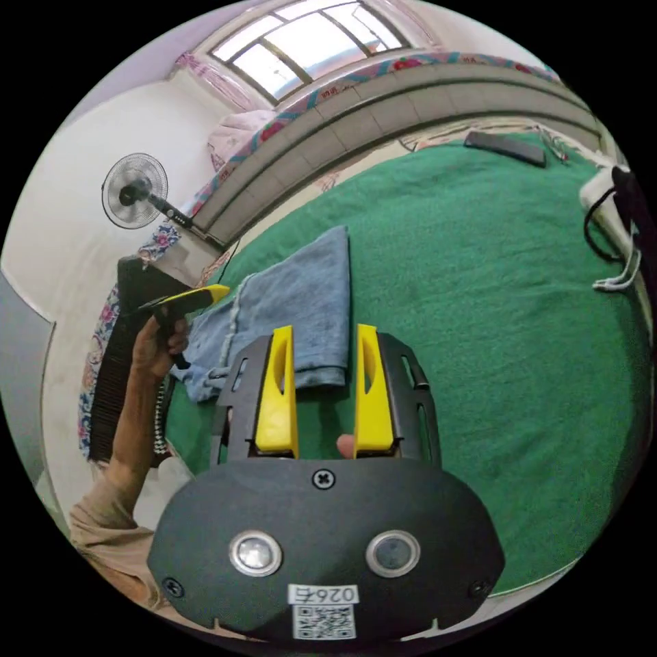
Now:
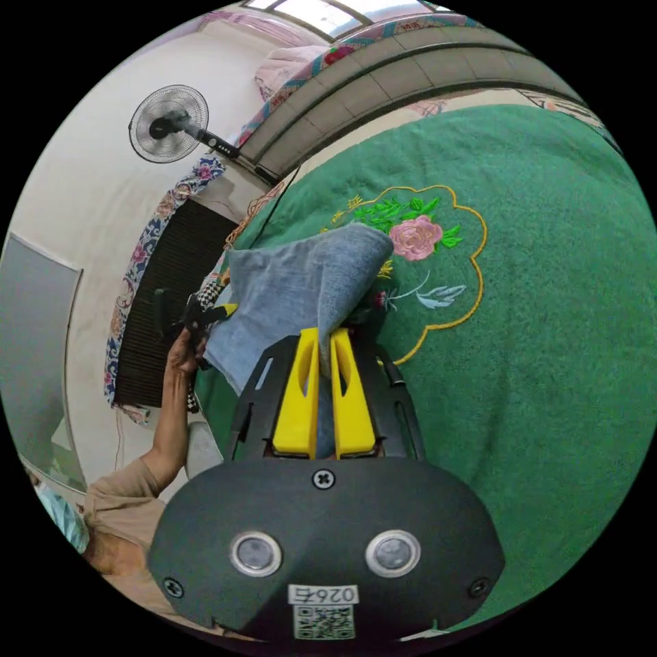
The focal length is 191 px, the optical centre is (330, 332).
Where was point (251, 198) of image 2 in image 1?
[203, 265]
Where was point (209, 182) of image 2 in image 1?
[167, 249]
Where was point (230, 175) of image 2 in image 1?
[185, 243]
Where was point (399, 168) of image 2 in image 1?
[294, 242]
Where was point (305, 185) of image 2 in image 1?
[242, 257]
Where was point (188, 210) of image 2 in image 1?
[149, 275]
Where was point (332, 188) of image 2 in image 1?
[258, 260]
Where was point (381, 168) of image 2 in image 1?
[285, 243]
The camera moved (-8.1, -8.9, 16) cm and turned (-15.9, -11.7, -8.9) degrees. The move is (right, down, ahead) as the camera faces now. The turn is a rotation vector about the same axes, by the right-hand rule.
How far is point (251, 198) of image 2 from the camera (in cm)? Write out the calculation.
Match in image 1: (203, 265)
Lens distortion: too large to triangulate
Depth ~ 144.1 cm
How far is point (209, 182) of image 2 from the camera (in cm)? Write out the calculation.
Match in image 1: (167, 249)
Lens distortion: too large to triangulate
Depth ~ 108.9 cm
